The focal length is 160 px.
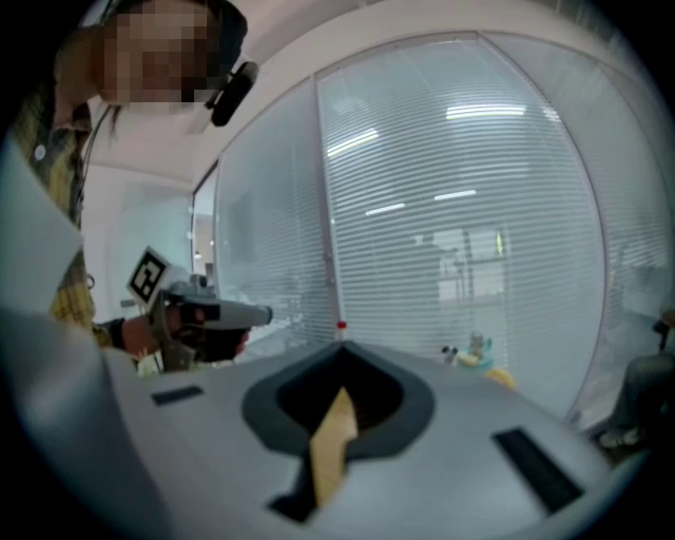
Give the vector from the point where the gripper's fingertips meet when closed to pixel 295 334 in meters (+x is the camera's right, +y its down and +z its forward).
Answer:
(-0.207, 0.279, 0.620)

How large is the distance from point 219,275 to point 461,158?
1592mm

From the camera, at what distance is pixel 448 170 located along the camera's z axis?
15.90 inches

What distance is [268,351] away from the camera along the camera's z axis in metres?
0.84

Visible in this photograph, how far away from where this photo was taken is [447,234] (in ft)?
1.39

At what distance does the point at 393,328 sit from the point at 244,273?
0.90 m

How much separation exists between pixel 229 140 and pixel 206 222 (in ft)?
4.16

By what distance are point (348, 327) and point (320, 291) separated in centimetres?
18.5

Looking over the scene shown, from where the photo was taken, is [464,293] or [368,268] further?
[368,268]

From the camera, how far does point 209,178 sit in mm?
1428

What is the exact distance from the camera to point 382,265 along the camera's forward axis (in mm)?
527

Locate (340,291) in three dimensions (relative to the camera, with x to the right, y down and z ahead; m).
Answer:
(0.002, 0.096, 0.605)

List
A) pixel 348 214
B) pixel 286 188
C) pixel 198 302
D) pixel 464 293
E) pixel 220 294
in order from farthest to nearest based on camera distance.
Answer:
pixel 220 294 → pixel 286 188 → pixel 348 214 → pixel 464 293 → pixel 198 302

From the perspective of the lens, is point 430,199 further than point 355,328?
No

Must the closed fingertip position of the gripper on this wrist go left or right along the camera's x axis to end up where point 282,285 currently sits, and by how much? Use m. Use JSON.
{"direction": "left", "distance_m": 0.276}

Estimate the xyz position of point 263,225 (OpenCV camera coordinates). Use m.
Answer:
(-0.422, -0.230, 0.814)

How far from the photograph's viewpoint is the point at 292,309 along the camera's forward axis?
727mm

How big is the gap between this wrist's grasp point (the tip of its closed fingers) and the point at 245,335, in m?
0.14

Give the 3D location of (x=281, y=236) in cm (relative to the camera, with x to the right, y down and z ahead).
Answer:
(-28.8, -14.8, 75.0)

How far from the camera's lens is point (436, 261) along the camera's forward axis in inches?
17.53

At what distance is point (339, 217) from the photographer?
597mm

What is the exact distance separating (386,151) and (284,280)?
70.1 centimetres

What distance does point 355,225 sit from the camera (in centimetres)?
56.7

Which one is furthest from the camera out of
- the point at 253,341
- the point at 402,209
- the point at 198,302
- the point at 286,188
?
the point at 253,341

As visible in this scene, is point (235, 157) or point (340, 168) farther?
point (235, 157)

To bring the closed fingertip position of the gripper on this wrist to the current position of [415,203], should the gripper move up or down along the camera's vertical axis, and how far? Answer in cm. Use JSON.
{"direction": "up", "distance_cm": 25.9}

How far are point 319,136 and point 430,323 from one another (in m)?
0.92
